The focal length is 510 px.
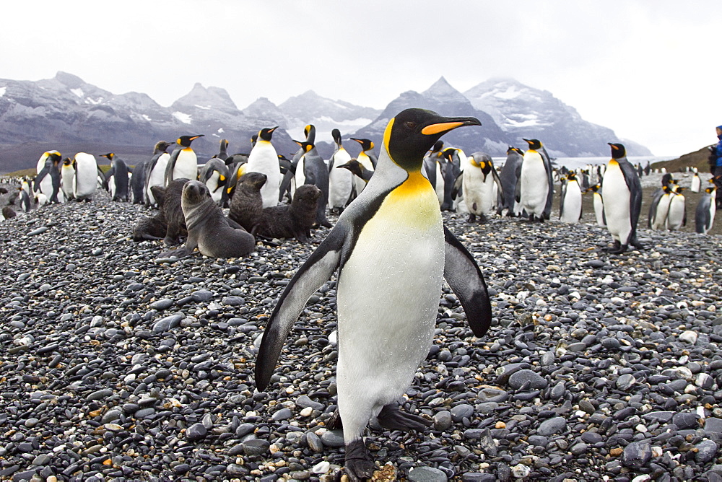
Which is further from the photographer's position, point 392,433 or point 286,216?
point 286,216

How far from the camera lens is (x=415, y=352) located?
246 centimetres

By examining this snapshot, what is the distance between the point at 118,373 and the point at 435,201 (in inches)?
95.8

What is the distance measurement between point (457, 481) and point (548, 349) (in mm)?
1474

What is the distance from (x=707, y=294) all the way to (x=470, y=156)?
5221mm

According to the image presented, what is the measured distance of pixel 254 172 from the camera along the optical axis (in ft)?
21.5

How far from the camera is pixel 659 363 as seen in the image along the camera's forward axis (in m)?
3.23

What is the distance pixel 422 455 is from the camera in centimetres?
246

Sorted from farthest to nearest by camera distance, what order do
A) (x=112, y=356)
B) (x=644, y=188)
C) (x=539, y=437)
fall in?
(x=644, y=188) → (x=112, y=356) → (x=539, y=437)

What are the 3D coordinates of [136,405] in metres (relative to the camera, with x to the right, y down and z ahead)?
(-1.31, 0.96, 2.96)

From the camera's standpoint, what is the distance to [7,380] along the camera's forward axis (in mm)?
3375

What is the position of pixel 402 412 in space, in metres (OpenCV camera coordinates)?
(0.22, 0.89, 2.63)

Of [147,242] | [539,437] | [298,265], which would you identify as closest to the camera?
[539,437]

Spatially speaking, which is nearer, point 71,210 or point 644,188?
point 71,210

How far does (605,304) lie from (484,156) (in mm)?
5262

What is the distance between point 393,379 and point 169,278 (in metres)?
3.37

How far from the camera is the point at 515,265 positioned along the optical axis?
5.66 metres

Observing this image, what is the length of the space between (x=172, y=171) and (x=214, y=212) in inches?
211

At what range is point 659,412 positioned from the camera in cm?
268

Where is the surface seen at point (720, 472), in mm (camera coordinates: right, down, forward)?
(1574, 1015, 2217)

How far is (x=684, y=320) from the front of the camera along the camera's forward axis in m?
4.01

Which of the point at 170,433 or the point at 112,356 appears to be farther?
the point at 112,356

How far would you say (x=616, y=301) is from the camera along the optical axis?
442cm
